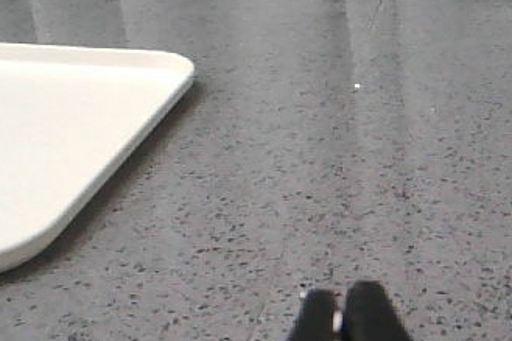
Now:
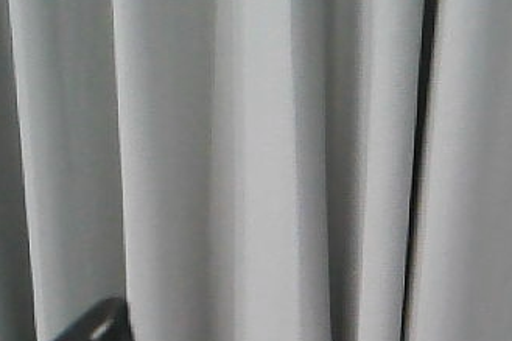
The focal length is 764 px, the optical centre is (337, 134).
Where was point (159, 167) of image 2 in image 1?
out of view
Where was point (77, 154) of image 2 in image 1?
out of view
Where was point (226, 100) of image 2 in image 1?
out of view
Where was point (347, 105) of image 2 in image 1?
out of view
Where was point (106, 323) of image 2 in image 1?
on the gripper
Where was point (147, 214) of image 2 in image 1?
out of view
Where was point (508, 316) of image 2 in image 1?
out of view
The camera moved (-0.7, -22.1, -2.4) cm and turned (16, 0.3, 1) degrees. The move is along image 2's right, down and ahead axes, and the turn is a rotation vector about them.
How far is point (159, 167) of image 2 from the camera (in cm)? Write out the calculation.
Match in image 1: out of view, so can't triangulate
Depth ~ 65.6 cm
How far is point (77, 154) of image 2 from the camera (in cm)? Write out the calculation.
Match in image 1: out of view, so can't triangulate
Depth ~ 68.5 cm
